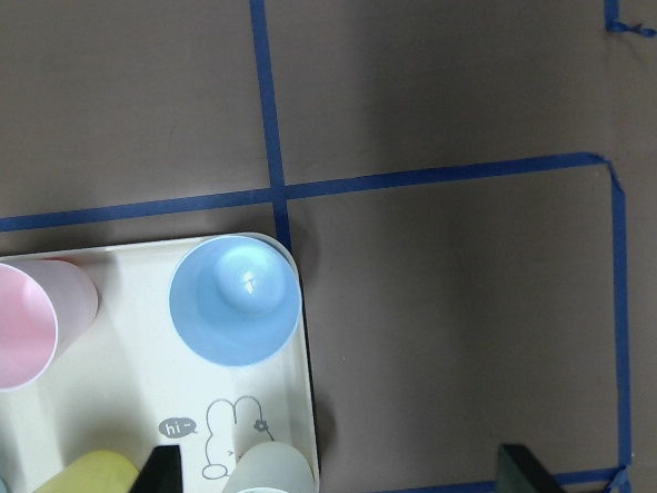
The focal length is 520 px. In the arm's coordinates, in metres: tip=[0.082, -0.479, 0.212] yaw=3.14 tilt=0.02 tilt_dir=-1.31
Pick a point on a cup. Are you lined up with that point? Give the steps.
Cup: pixel (16, 314)
Spot straight below the gripper: (325, 319)
Offset right in the picture ≈ -0.215 m
Offset up in the picture ≈ 0.013 m
Picture right, in the arm's axes = (cos(yaw), sin(yaw)) = (cos(3.14), sin(3.14)) = (-1.000, 0.002)
Picture up, in the arm's axes = (-sin(yaw), cos(yaw)) = (-0.002, -1.000)
Move = offset right × picture right + offset up × picture up = -0.215 × (-1.000, 0.002) + 0.013 × (-0.002, -1.000) = (0.215, -0.013) m
New position = tip + move = (0.082, -0.479) + (0.215, -0.013) = (0.297, -0.492) m
Distance to move = √(0.215² + (-0.013)²) = 0.215 m
Lined up (within 0.02 m)? 0.215 ≥ 0.02, so no
